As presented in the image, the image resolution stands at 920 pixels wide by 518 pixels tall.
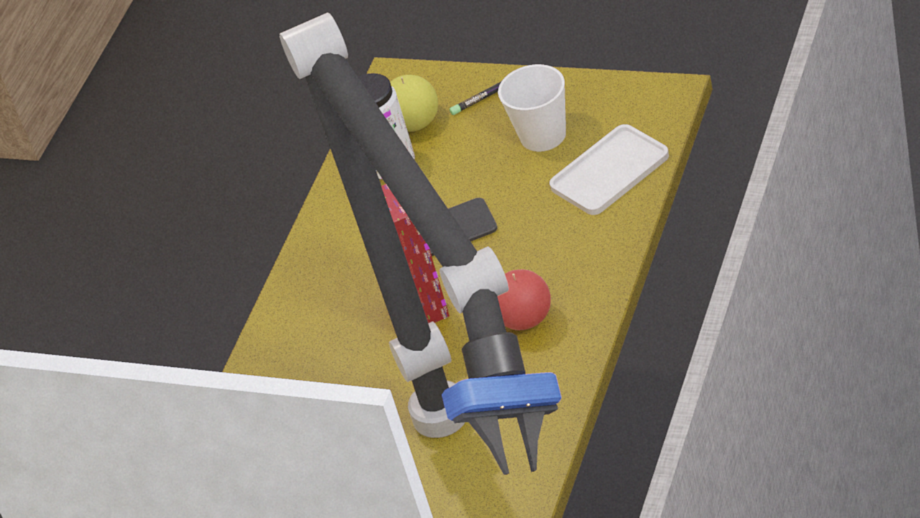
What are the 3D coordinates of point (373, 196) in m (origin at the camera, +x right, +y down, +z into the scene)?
(-0.099, -0.072, 2.889)

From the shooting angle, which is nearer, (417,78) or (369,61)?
(417,78)

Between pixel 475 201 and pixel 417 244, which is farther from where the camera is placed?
pixel 475 201

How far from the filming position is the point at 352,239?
11.153ft

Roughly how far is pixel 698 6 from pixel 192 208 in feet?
3.361

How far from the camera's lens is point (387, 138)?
275.4 centimetres

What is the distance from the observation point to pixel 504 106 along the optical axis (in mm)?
3415

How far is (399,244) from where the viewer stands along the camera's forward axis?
294.6 cm

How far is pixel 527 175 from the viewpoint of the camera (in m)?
3.419

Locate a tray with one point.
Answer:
(609, 169)

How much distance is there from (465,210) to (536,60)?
4.669ft

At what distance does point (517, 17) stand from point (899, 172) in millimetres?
1543

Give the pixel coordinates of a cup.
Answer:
(535,106)

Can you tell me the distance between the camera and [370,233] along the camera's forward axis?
2.918 meters

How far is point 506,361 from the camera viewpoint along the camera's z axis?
106.47 inches

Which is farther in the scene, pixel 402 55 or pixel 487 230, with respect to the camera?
pixel 402 55

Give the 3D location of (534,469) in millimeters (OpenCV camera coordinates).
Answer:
(80, 225, 2708)

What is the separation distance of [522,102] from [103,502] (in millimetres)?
999

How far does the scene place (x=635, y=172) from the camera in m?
3.375
